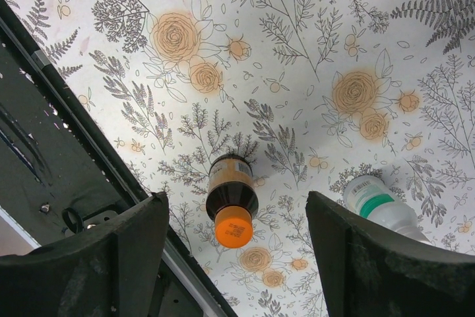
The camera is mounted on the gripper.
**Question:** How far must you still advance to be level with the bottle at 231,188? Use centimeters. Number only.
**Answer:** 5.0

